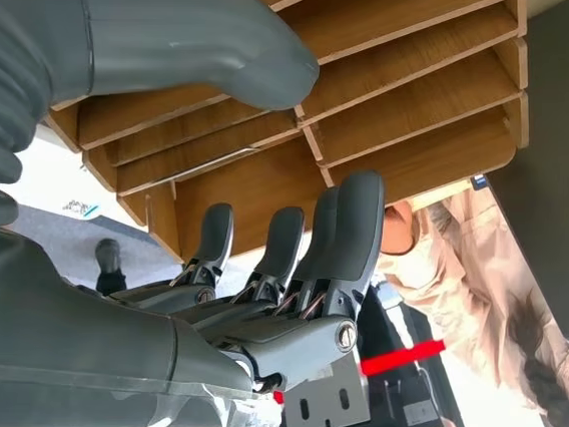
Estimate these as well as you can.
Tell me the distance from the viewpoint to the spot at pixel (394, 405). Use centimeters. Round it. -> 103 centimeters.
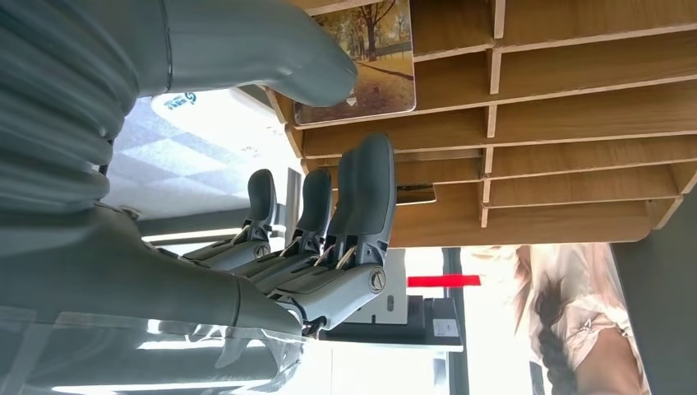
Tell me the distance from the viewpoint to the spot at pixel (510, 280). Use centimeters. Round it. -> 77 centimeters.
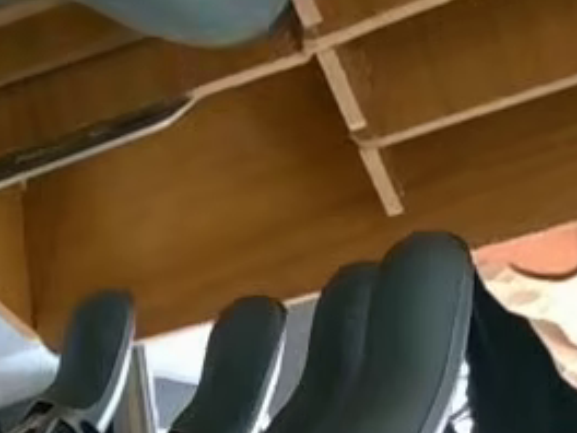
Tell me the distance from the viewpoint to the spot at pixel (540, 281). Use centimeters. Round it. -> 59 centimeters.
